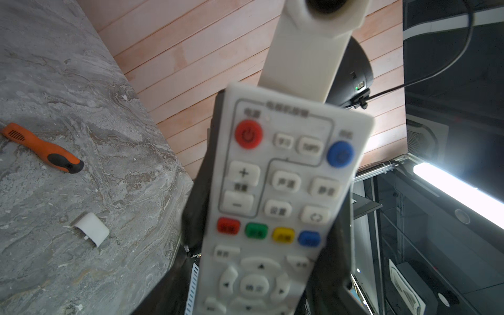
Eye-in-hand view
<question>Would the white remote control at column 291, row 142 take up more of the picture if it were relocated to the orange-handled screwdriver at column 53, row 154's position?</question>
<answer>no</answer>
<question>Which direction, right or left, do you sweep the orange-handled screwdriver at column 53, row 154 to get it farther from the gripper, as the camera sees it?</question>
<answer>left</answer>
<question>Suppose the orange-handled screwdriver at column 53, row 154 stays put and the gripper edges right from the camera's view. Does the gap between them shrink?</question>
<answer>no</answer>
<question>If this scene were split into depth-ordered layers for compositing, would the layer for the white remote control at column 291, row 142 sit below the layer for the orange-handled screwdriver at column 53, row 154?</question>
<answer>no</answer>
